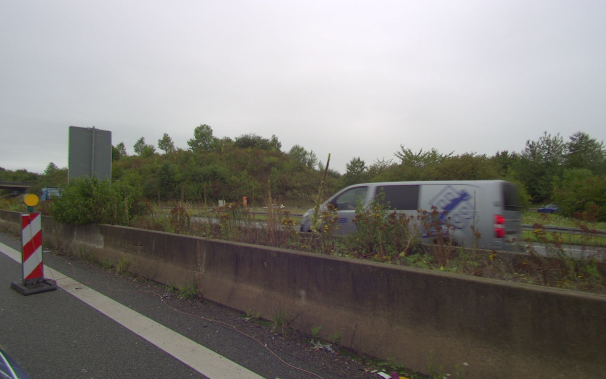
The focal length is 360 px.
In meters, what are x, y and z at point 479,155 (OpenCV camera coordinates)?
(16.42, -3.05, 33.85)

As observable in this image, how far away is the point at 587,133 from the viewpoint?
190 feet

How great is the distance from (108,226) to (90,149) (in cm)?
521

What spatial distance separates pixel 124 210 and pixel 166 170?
66.5 metres

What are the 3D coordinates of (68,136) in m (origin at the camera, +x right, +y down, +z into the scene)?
(-7.37, -1.63, 11.09)

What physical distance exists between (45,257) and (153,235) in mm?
4329

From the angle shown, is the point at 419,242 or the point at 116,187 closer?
the point at 419,242

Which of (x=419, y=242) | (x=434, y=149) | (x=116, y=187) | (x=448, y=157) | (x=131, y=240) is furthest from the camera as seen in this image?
(x=434, y=149)

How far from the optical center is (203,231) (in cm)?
735

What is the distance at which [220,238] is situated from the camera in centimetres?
647

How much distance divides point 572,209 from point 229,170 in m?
75.7

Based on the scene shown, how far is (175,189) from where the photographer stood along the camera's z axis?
6934 cm

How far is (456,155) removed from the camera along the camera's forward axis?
122ft

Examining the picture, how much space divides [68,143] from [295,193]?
217ft

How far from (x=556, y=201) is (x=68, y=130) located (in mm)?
12731

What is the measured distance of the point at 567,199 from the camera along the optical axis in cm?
593

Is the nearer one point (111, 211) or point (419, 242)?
point (419, 242)

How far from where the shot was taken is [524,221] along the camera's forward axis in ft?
20.3

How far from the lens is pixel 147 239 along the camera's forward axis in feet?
20.4

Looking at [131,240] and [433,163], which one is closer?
[131,240]

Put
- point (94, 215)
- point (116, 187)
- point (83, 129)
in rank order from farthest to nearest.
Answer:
point (83, 129), point (116, 187), point (94, 215)

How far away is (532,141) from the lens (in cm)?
6676

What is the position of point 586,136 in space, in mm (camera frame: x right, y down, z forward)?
(44917, -8208, 58170)
